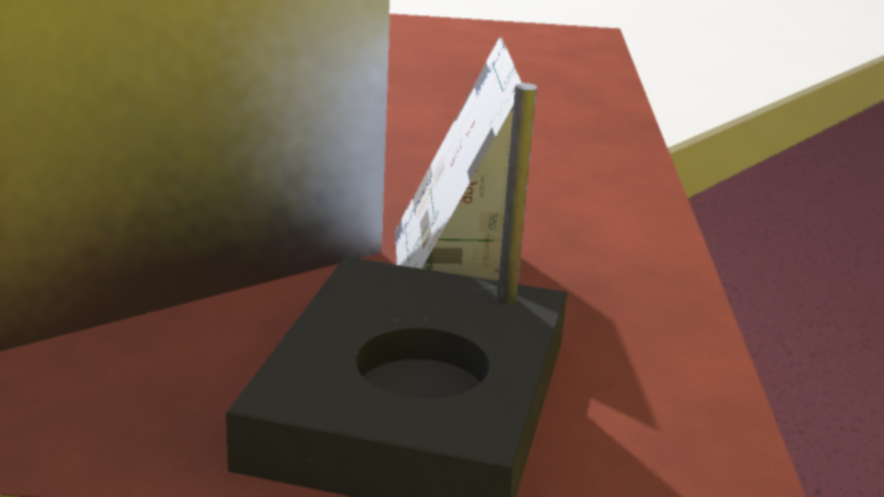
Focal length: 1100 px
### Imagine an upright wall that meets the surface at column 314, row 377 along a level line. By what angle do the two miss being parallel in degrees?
90 deg

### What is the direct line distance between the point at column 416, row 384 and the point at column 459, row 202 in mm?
59 mm

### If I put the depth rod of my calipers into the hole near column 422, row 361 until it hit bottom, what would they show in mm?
9 mm

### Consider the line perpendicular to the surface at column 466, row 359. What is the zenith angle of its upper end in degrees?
90 deg

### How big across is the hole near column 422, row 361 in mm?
31 mm

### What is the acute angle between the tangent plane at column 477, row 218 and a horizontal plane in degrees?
90 deg

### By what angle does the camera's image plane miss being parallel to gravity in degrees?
26 deg

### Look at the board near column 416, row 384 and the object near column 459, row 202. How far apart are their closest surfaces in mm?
5 mm

